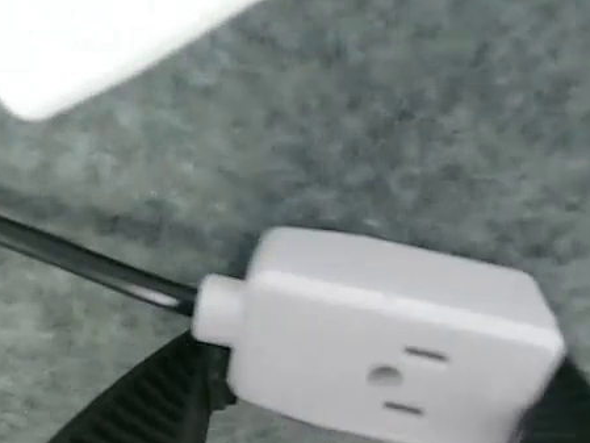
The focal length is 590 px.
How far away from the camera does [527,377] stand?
0.095 metres

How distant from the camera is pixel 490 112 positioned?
0.095 metres

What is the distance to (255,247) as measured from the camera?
0.110 metres

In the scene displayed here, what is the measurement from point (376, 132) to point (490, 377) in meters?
0.044

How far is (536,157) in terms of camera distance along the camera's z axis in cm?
9.7

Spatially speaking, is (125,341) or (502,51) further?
(125,341)

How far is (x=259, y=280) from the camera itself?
0.307ft

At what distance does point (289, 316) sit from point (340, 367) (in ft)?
0.044

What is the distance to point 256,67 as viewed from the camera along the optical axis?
95 mm

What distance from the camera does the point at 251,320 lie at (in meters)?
0.097

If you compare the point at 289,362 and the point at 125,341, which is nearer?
the point at 289,362

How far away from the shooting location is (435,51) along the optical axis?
9.1 cm

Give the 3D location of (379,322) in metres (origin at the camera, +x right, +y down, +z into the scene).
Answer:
(0.013, 0.016, 0.093)

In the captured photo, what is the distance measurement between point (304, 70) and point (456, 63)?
0.023m

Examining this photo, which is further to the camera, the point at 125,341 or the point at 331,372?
the point at 125,341

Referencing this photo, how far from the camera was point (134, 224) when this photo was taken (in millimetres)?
110

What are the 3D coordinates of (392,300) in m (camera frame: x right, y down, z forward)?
(0.015, 0.012, 0.092)

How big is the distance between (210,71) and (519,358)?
6.7 centimetres

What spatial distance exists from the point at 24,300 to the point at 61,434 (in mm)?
41

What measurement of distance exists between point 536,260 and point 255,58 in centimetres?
6.0

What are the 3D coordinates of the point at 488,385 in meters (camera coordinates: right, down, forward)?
(0.032, 0.027, 0.096)
